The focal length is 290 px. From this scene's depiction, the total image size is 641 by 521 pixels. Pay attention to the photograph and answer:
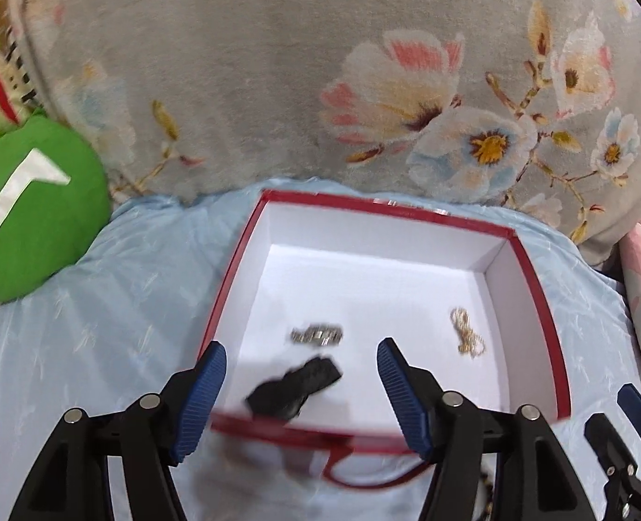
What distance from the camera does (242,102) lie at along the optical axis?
0.32 m

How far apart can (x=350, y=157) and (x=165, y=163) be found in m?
0.29

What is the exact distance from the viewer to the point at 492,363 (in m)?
0.28

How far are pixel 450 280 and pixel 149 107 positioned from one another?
480 mm

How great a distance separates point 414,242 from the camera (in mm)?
350

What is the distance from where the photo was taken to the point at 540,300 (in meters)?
0.25

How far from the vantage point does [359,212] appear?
32.8 cm

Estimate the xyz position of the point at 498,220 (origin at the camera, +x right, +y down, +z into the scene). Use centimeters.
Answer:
(31.9, -7.3, 43.8)

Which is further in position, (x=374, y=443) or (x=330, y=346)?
(x=330, y=346)

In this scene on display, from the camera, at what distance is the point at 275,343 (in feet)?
0.94

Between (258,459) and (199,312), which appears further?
(199,312)

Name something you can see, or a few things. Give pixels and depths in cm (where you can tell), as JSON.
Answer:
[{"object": "pearl bracelet", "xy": [464, 338]}, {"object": "silver watch", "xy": [317, 336], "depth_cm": 28.9}, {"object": "black watch", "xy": [295, 387], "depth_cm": 22.7}, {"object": "green round cushion", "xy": [20, 206]}, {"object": "grey floral blanket", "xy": [300, 81], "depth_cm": 29.9}]

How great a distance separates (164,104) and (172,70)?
0.178 ft

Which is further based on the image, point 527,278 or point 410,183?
point 410,183

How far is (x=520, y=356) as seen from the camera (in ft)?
0.85

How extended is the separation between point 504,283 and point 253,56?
0.42m

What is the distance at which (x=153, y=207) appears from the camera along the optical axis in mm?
427

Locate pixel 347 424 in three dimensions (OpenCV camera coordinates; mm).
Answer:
(27, 152, 235)
